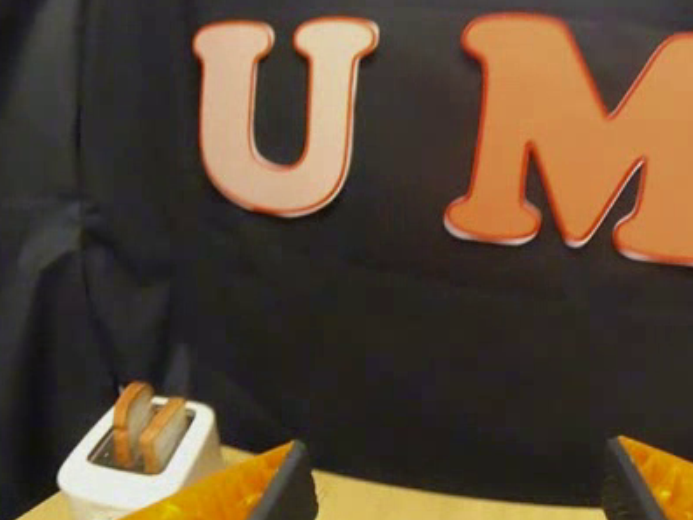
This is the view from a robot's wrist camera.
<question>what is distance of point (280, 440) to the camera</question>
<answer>~101.0 cm</answer>
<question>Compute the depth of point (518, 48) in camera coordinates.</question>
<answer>~64.2 cm</answer>
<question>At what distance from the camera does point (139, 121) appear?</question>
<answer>~93.6 cm</answer>
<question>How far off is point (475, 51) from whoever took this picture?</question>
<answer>~66.7 cm</answer>
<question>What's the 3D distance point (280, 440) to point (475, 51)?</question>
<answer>~81.5 cm</answer>
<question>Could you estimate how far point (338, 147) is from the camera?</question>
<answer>~78.5 cm</answer>
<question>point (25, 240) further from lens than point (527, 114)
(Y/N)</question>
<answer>Y</answer>
